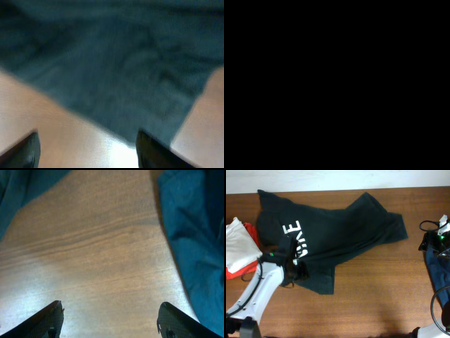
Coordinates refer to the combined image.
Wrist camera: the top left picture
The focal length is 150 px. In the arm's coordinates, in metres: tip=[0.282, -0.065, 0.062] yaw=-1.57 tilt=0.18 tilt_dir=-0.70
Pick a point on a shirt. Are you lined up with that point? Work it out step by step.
Shirt: at (116, 70)
Where the gripper would land: (80, 93)
Gap right in the image ≈ 0.038 m
Gap up in the image ≈ 0.027 m
Image right, in the arm's axes = (cos(yaw), sin(yaw)) = (cos(-1.57), sin(-1.57)) = (0.001, -1.000)
Image up, in the arm's axes = (-sin(yaw), cos(yaw)) = (1.000, 0.001)
Move = gap right × image right + gap up × image up = 0.038 × (0.001, -1.000) + 0.027 × (1.000, 0.001) = (0.027, -0.038) m
Goal = tip + move = (0.282, -0.065) + (0.027, -0.038) = (0.309, -0.103) m
Distance to move = √(0.027² + (-0.038)²) = 0.047 m
Lined up (within 0.02 m)? 0.047 ≥ 0.02, so no
